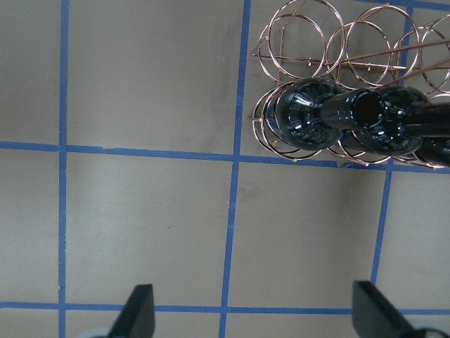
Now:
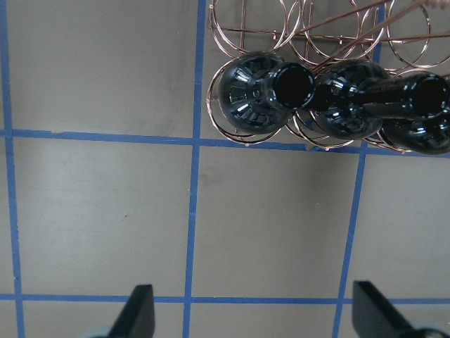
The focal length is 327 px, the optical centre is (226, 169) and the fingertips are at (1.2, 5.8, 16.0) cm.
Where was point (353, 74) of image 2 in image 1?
[396, 99]
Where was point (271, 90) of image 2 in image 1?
[349, 112]
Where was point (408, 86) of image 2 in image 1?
out of view
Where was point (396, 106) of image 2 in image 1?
[446, 126]
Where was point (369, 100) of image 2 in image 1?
[418, 121]
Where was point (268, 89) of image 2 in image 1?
[346, 111]
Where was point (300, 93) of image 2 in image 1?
[374, 114]
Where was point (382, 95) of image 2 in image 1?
[437, 117]
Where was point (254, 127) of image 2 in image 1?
[307, 144]
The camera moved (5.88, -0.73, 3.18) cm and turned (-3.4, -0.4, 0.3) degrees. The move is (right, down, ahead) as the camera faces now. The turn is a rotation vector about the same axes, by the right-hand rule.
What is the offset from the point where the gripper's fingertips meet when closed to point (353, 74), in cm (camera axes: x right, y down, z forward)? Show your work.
Same point in image 1: (396, 99)
Lens distortion: small
With the camera's turn undone = (396, 99) rotated by (3.4, 0.4, -0.3) degrees = (401, 77)
Disparity in x = 401 - 353 = 48 px
Pixels from centre = 401 - 226 = 175 px
Depth = (focal length * move right - pixels from centre * move ahead) / disparity = (327 * 5.88 - 175 * 3.18) / 48 = (1922.76 - 556.5) / 48 = 1366.26 / 48 = 28.5 cm
Right of the camera = (x - centre x) * depth / focal length = (353 - 226) * 28.5 / 327 = 11.1 cm
Down from the camera = (y - centre y) * depth / focal length = (74 - 169) * 28.5 / 327 = -8.3 cm
Offset = (right, down, depth) - fingertips = (11.1, -8.3, 28.5) - (1.2, 5.8, 16.0) = (9.9, -14.1, 12.5) cm
Between the fingers? no
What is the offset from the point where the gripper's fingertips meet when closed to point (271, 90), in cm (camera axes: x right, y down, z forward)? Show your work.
Same point in image 1: (349, 112)
Lens distortion: small
With the camera's turn undone = (349, 112) rotated by (3.4, 0.4, -0.3) degrees = (353, 91)
Disparity in x = 353 - 271 = 82 px
Pixels from centre = 353 - 226 = 127 px
Depth = (focal length * move right - pixels from centre * move ahead) / disparity = (327 * 5.88 - 127 * 3.18) / 82 = (1922.76 - 403.86) / 82 = 1518.9 / 82 = 18.5 cm
Right of the camera = (x - centre x) * depth / focal length = (271 - 226) * 18.5 / 327 = 2.5 cm
Down from the camera = (y - centre y) * depth / focal length = (90 - 169) * 18.5 / 327 = -4.5 cm
Offset = (right, down, depth) - fingertips = (2.5, -4.5, 18.5) - (1.2, 5.8, 16.0) = (1.3, -10.3, 2.5) cm
Between the fingers? no
